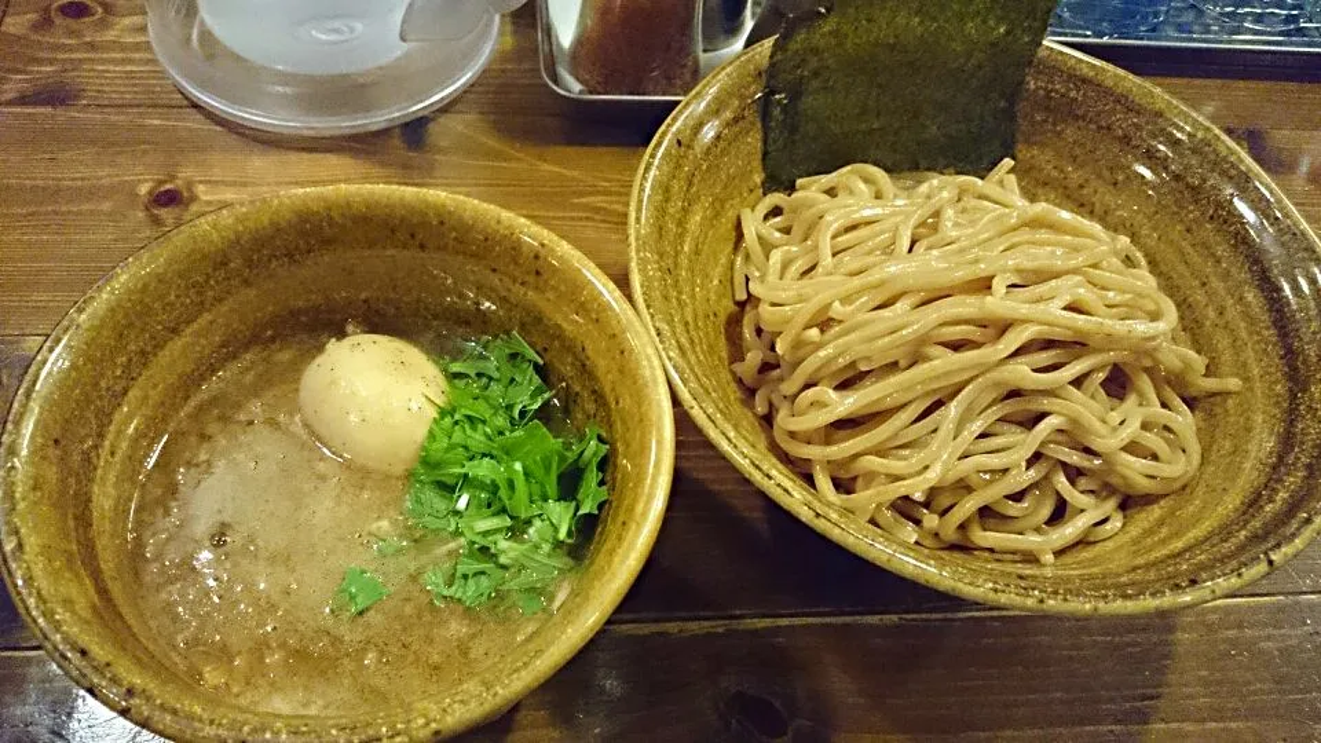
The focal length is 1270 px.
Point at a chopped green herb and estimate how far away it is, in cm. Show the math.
Pixel: (501, 480)
Endpoints: (498, 599), (504, 337)
Size in pixels = √((504 − 498)² + (599 − 337)²) = 262 px
Physical size ≈ 7.0 cm
Distance = focal length × physical size ÷ size in pixels = 1270 × 7.0 ÷ 262 = 33.9 cm
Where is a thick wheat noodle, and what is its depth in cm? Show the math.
Pixel: (965, 359)
Endpoints: (734, 260), (1196, 462)
Size in pixels = √((1196 − 734)² + (462 − 260)²) = 504 px
Physical size ≈ 15.1 cm
Distance = focal length × physical size ÷ size in pixels = 1270 × 15.1 ÷ 504 = 38.0 cm
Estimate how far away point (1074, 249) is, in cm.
39.4
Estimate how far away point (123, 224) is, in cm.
44.8
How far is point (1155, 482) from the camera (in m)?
0.37
